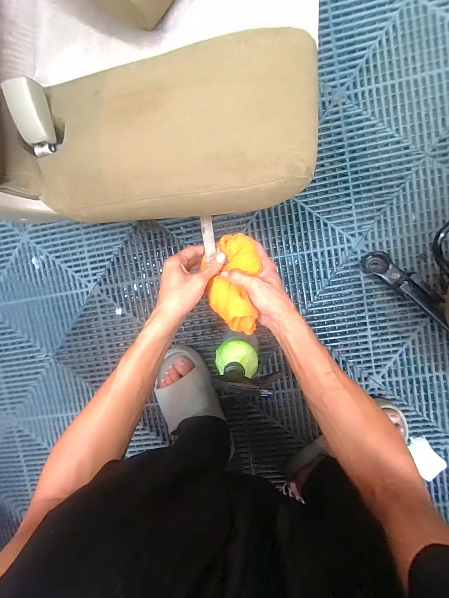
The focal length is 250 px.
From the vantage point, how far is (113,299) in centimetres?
56.1

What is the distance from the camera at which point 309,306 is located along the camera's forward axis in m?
0.520

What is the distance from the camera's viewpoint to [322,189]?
50.0 cm

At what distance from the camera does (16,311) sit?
1.926ft

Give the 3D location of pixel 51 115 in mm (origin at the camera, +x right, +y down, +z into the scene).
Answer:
(-254, -269, 373)

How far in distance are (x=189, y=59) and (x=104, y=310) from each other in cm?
46.7

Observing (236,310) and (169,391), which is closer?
(236,310)

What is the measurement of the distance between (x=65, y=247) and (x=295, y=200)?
50.4 cm

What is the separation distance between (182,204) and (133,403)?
263mm

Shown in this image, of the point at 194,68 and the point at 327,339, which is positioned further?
the point at 327,339

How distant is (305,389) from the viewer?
0.365 meters

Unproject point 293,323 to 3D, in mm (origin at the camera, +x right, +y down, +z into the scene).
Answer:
(100, 35, 370)

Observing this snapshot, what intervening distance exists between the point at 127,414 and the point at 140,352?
7.8 cm

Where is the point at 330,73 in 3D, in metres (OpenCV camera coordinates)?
(0.200, -0.424, 0.479)

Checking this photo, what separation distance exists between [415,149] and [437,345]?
1.227ft

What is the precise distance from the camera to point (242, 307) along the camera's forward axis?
364 millimetres

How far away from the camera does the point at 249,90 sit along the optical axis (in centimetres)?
28.1

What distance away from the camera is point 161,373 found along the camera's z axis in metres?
0.533

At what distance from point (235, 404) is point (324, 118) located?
60.3 centimetres

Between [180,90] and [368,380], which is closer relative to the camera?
[180,90]

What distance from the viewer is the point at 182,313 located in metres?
0.354
